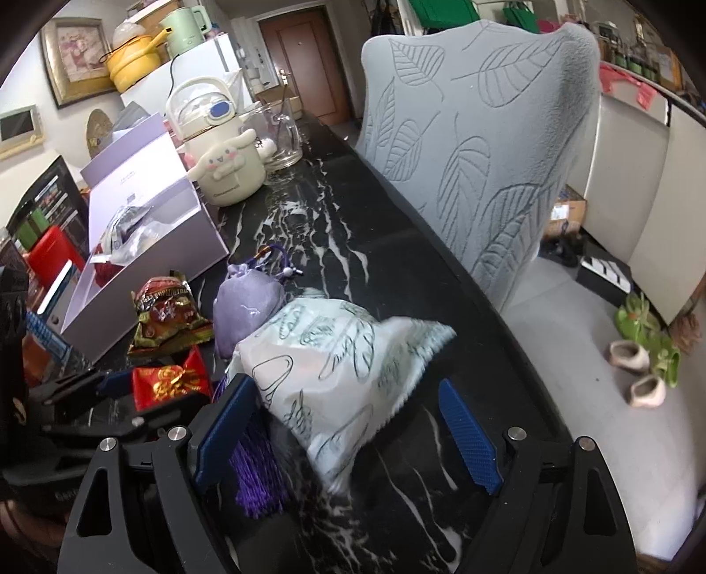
### Which is at less depth: pixel (504, 201) or the satin lilac sachet at (247, 309)?
The satin lilac sachet at (247, 309).

### Depth of the puffy white printed pouch at (336, 358) from the viewer, in metres?
Roughly 0.102m.

### Now determine: pixel (204, 437) or pixel (248, 276), which is farther from the camera?
Pixel (248, 276).

### How far does the camera sit from pixel (229, 179), in metres?
Roughly 0.296m.

